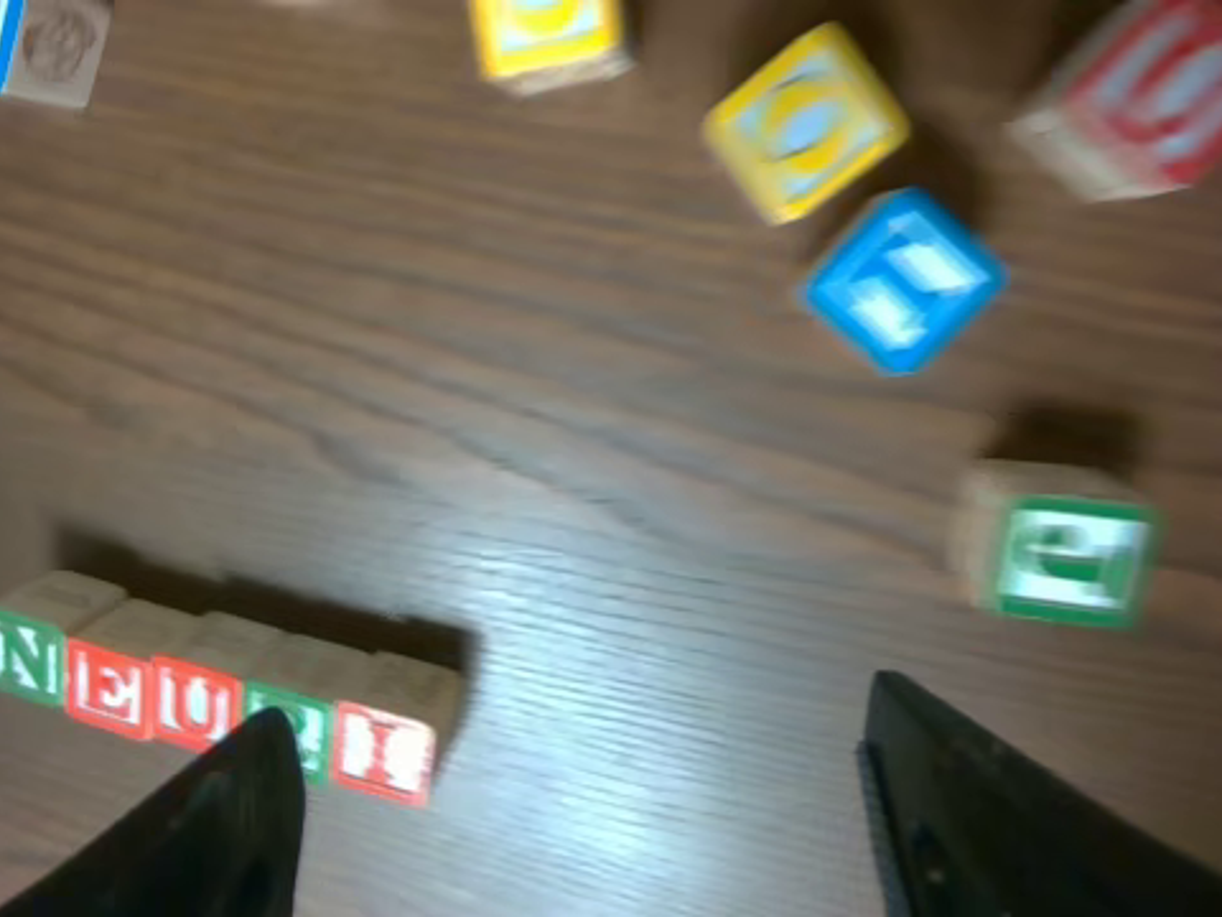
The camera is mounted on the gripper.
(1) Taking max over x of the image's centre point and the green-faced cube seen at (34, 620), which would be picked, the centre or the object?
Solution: the centre
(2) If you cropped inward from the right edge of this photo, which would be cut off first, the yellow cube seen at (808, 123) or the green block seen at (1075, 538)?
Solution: the green block
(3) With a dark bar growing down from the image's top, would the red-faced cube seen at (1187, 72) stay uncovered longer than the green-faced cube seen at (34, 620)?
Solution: no
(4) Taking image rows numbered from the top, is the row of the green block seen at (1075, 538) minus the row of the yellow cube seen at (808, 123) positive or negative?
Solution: positive
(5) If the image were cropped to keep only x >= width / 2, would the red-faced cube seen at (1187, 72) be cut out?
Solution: no
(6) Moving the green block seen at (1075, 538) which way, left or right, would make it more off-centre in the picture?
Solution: right
